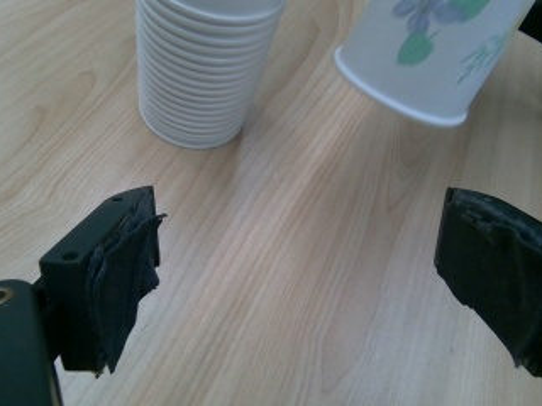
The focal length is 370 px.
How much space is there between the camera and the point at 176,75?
0.613 feet

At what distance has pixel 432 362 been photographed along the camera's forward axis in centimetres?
21.1

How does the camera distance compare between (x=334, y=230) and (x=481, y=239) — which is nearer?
(x=481, y=239)

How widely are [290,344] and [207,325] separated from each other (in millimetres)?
45

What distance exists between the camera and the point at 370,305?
217 mm

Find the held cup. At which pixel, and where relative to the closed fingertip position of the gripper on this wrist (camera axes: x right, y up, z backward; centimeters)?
[431, 54], offset (5.7, 6.1, -3.6)

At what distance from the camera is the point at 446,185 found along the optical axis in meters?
0.28

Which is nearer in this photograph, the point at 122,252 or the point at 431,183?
the point at 122,252

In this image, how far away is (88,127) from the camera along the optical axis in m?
0.22

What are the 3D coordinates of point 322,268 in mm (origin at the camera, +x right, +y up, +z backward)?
(31, -39, -220)

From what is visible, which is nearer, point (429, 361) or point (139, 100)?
point (429, 361)

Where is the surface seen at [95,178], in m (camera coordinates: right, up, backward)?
(-0.100, 0.014, -0.207)

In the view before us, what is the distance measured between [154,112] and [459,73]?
0.529 feet

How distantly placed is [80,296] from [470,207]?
0.257 ft

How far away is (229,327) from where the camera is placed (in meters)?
0.19

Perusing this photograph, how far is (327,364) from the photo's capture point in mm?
193

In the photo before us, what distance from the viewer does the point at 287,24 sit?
1.077ft

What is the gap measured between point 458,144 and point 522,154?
0.226 feet
